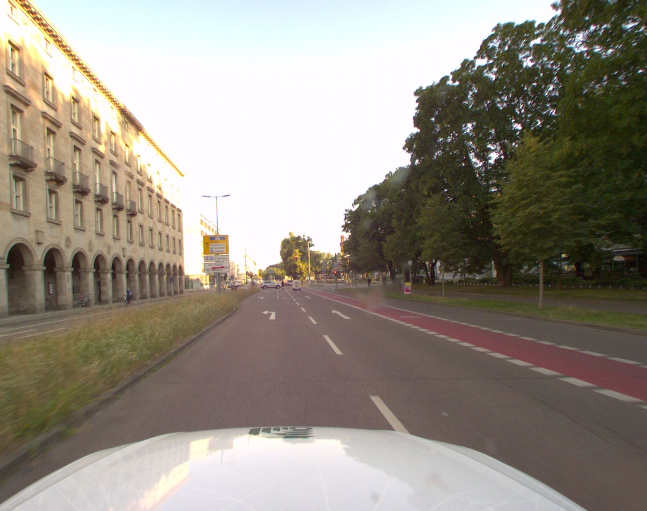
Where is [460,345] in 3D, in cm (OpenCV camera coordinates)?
(299, 203, 916)

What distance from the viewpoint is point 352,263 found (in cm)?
5550

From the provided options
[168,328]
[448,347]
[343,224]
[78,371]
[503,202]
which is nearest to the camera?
[78,371]

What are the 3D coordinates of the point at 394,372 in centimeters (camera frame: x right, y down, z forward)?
(112, 190, 651)

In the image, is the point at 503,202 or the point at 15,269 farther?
the point at 15,269

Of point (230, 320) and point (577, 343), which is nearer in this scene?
point (577, 343)

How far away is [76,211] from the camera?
30.0 m

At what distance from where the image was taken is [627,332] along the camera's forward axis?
11.7m

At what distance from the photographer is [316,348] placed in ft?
28.0

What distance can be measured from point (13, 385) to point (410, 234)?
4149 centimetres

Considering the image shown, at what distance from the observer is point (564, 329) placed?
40.3ft

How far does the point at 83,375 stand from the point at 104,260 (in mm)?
34429

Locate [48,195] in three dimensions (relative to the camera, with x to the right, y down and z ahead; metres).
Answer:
(-19.50, -4.18, 25.63)

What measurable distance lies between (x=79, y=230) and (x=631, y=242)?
113ft

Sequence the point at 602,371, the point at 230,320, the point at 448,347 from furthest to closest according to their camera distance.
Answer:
the point at 230,320
the point at 448,347
the point at 602,371

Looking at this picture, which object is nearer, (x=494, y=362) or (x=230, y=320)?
(x=494, y=362)

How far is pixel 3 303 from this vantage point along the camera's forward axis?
20348 mm

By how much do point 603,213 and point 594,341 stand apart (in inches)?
379

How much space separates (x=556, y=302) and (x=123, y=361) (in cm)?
2103

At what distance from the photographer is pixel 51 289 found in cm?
3051

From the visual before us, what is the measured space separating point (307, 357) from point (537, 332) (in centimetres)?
729

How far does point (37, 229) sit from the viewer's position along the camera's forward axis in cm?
2396

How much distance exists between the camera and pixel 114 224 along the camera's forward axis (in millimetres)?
37229
